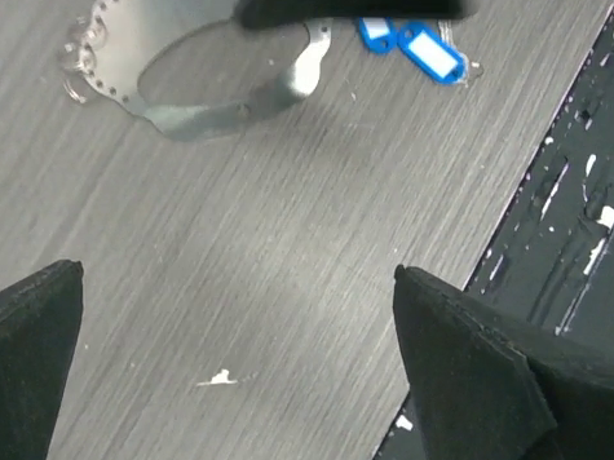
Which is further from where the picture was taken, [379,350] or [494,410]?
[379,350]

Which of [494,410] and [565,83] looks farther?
[565,83]

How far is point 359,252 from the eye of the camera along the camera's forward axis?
0.347 meters

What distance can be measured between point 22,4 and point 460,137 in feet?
0.968

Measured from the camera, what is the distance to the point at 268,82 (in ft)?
1.151

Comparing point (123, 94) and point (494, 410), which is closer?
point (494, 410)

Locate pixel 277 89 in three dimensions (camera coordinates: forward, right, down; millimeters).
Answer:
(351, -19, -89)

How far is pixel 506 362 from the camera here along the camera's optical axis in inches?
3.55

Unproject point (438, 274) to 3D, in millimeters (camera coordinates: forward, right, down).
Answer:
(351, 79, 27)

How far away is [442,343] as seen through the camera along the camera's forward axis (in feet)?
0.382

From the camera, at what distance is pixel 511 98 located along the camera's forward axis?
1.200 ft

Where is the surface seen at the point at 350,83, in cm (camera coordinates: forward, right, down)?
(35.6, 2.7, -9.3)

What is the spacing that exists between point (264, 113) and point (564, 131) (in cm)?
18.9

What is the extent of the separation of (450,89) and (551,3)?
91 millimetres

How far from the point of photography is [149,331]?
1.082 feet

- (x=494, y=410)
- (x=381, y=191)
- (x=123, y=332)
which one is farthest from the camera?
(x=381, y=191)

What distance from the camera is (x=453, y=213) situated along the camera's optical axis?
0.355 m

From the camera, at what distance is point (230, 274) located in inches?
13.30

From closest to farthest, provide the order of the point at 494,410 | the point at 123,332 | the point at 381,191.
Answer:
the point at 494,410
the point at 123,332
the point at 381,191

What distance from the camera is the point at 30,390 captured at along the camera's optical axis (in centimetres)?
10.8

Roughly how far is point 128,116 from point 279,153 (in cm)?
9.8

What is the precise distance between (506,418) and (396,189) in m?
0.269

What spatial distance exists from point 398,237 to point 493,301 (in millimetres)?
68
